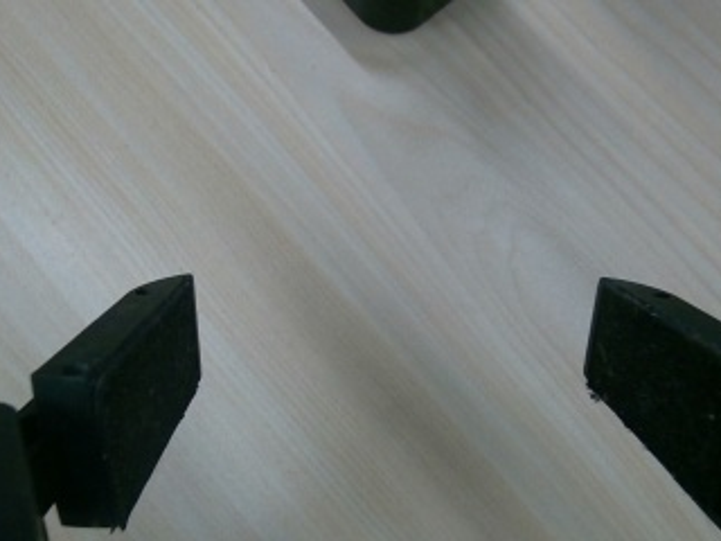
**Calculate the distance from pixel (411,282) to pixel (303,204). (Unit: inches)**
About 2.1 inches

**Distance between pixel (598,68) and pixel (447,494) please
(Unit: inches)**
About 7.1 inches

**how far away is pixel (303,204) from the camera in this shot
(Unit: inches)**
About 7.6 inches

